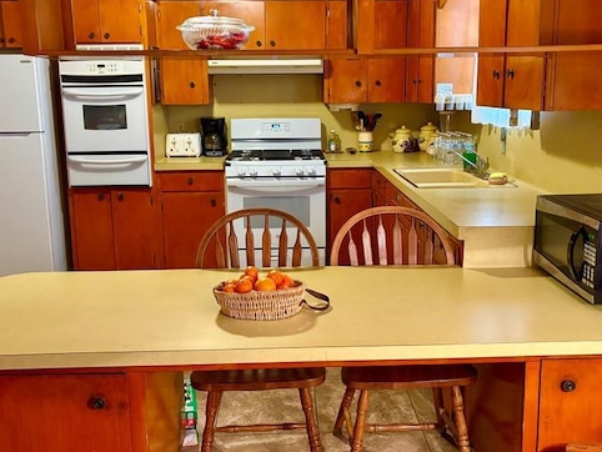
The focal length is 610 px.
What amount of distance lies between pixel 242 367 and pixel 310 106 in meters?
3.69

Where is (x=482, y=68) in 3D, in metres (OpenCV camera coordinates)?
(0.87, -0.76, 2.89)

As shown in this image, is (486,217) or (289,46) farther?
(289,46)

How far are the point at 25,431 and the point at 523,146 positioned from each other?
104 inches

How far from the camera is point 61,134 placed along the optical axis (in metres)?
4.50

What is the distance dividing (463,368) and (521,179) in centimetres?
168

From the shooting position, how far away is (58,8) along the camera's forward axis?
1.96 m

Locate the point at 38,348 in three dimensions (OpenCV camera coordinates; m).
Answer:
(-0.63, 0.29, 1.48)

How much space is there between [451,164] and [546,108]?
5.76ft

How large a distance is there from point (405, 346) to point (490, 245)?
816 mm

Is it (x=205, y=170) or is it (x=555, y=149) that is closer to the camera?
(x=555, y=149)

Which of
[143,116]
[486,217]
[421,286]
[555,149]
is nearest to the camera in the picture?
[421,286]

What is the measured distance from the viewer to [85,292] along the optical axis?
1884mm

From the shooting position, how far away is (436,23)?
12.0 ft

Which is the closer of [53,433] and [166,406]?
[53,433]

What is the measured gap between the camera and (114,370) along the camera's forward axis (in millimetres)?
1499

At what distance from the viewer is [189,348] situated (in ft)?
4.83

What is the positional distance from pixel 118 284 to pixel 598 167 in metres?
1.88

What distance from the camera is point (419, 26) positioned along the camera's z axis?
13.5ft

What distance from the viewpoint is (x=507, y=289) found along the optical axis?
6.19 ft

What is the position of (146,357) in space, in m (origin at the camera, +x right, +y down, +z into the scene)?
(-0.37, 0.31, 1.47)

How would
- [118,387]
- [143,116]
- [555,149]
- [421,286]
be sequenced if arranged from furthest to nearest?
[143,116]
[555,149]
[421,286]
[118,387]

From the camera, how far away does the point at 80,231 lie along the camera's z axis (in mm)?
4469
